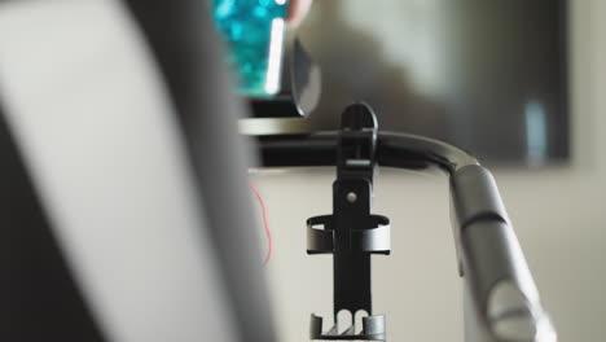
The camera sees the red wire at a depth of 1089 mm.
